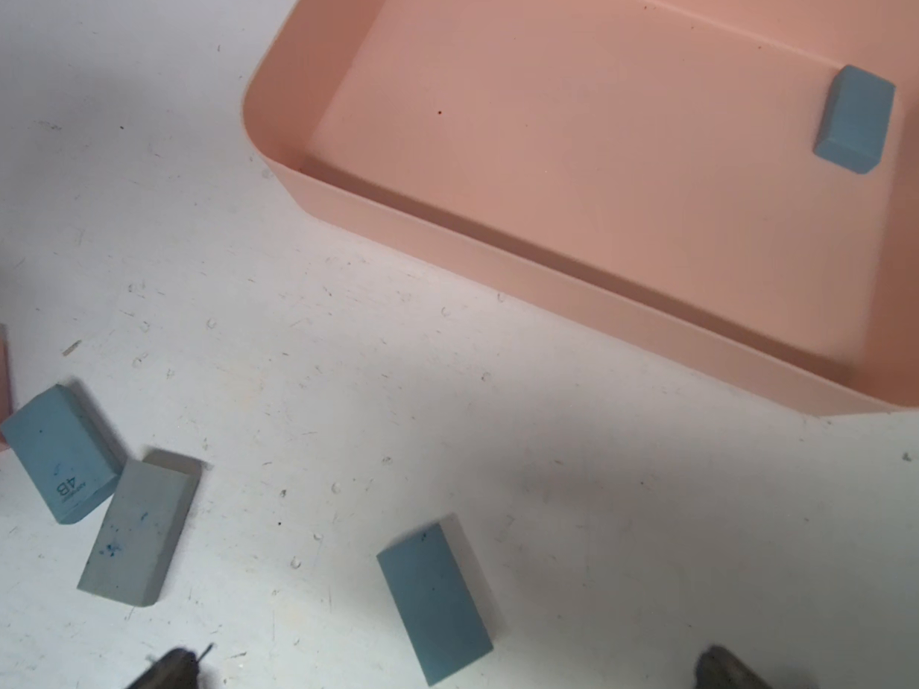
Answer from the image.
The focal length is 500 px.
With the camera unmoved, the horizontal direction the blue eraser at pixel (52, 436) must move in to be centred is right.
The displacement taking the small slate-blue rectangular rubber eraser at pixel (434, 603) to the blue-grey eraser at pixel (141, 529), expressed in the camera's left/right, up/down and forward/back, is 10.5 cm to the left, 2.3 cm up and 0.5 cm forward.
In the frame, the blue-grey eraser at pixel (141, 529) relative to the shallow salmon-pink plastic storage box at pixel (549, 116) is on the left.
In this shot, the vertical image direction of the small slate-blue rectangular rubber eraser at pixel (434, 603) with respect to the blue eraser at pixel (52, 436) is down.
the on-screen vertical direction for getting the blue eraser at pixel (52, 436) to the shallow salmon-pink plastic storage box at pixel (549, 116) is up
